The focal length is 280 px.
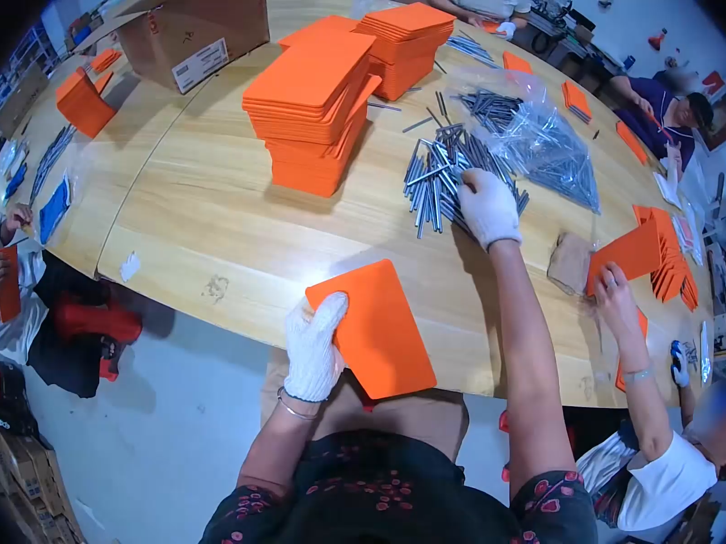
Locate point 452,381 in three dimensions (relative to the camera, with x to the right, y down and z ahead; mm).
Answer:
(126, 155, 362)

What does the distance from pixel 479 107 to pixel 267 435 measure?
2.379ft

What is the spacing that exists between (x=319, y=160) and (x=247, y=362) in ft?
2.874

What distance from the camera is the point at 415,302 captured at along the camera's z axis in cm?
39.0

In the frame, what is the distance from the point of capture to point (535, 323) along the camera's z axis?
29.9 cm

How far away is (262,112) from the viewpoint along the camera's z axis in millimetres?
259

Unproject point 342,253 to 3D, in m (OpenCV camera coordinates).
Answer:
(-0.029, -0.026, 0.393)

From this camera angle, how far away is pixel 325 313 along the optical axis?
0.933 feet

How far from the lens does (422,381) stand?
0.345 meters

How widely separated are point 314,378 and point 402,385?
126mm

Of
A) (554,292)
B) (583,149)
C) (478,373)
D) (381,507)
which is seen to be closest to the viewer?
(381,507)

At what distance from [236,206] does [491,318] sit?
0.425 meters

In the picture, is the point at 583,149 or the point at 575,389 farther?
the point at 583,149

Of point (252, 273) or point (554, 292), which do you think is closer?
point (252, 273)

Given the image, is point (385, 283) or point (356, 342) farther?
point (356, 342)

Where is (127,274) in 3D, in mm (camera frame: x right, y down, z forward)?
(-397, -3, 347)

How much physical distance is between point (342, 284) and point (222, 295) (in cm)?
18.9

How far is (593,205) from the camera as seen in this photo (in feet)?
1.579

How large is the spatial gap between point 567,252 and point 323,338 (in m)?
0.452

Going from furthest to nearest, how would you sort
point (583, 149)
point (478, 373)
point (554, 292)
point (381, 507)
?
1. point (583, 149)
2. point (554, 292)
3. point (478, 373)
4. point (381, 507)

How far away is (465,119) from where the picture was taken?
498mm

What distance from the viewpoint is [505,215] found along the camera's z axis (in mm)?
332

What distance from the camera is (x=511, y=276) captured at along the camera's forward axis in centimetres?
32.4
